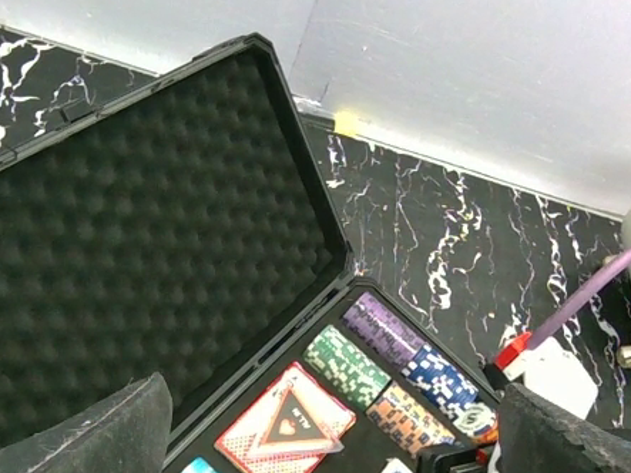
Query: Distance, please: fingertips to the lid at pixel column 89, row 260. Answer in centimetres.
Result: ~30.0 centimeters
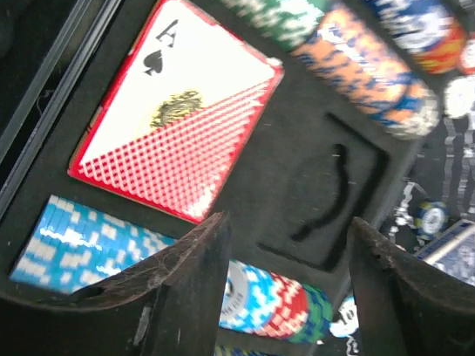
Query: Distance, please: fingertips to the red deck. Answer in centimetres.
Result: ~7.2 centimeters
